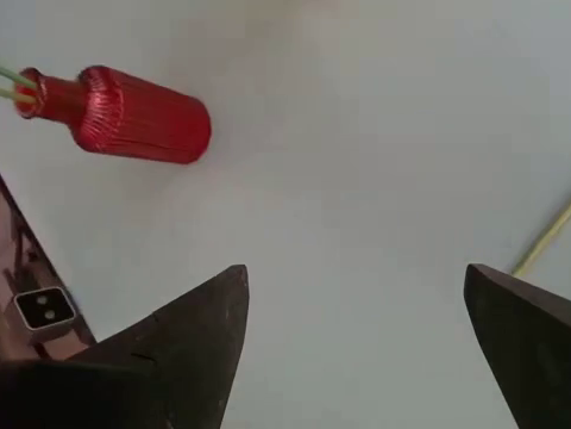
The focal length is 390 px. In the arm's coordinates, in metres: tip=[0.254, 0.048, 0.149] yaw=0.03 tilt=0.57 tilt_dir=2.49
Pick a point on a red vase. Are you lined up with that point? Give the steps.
Red vase: at (129, 118)
Where the gripper would land: (452, 240)
Gap right in the image ≈ -0.191 m
Gap up in the image ≈ 0.079 m
Image right, in the arm's axes = (cos(yaw), sin(yaw)) = (cos(0.03), sin(0.03)) = (1.000, 0.030)
Image up, in the arm's axes = (-sin(yaw), cos(yaw)) = (-0.030, 1.000)
Move = gap right · image right + gap up · image up = -0.191 · (1.000, 0.030) + 0.079 · (-0.030, 1.000) = (-0.193, 0.073) m
New position = tip + move = (0.254, 0.048) + (-0.193, 0.073) = (0.061, 0.121) m
Length of the move = √((-0.193)² + 0.073²) = 0.206 m
Lined up (within 0.02 m)? 0.206 ≥ 0.02, so no
